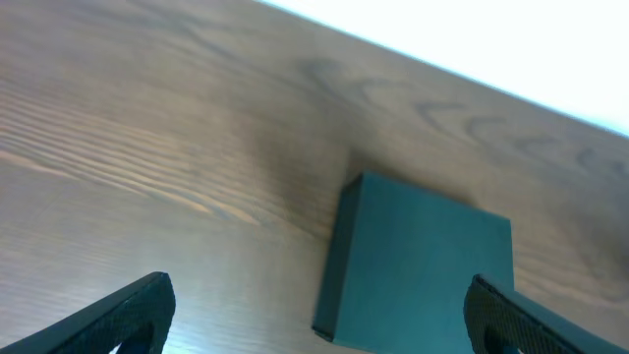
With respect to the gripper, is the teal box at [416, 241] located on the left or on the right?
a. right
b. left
a. right
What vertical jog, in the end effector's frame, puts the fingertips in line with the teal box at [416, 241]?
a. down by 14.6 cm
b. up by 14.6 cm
a. down by 14.6 cm
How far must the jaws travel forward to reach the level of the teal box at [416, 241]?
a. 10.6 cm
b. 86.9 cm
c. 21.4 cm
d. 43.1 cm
c. 21.4 cm
